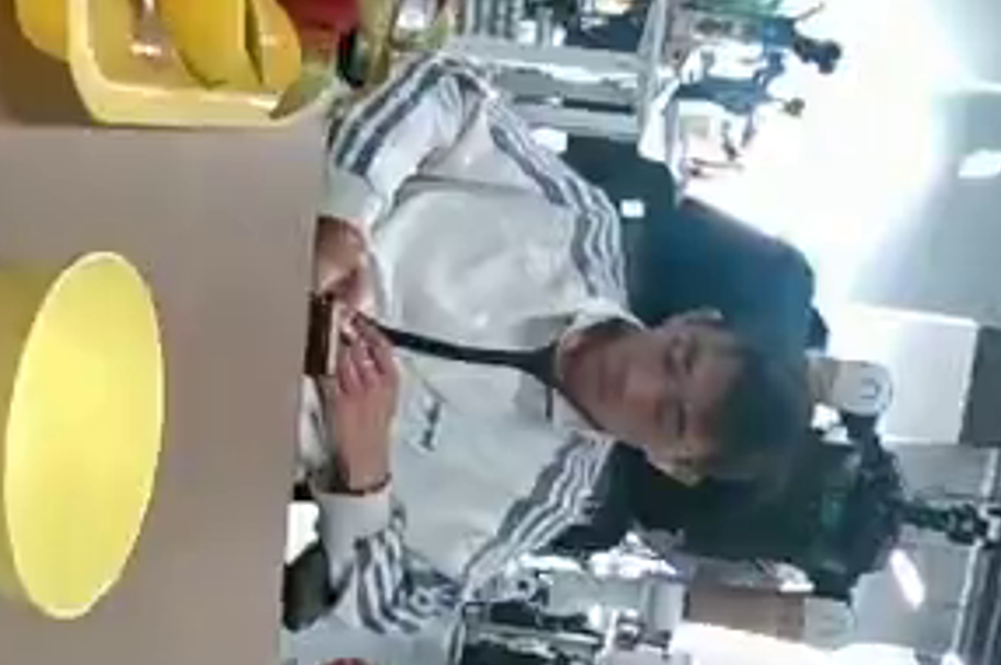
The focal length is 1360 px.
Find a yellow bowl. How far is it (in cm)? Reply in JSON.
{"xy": [29, 334], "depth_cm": 38.7}
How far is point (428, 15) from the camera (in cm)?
56.6
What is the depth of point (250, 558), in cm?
79.0
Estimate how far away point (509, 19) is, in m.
5.24
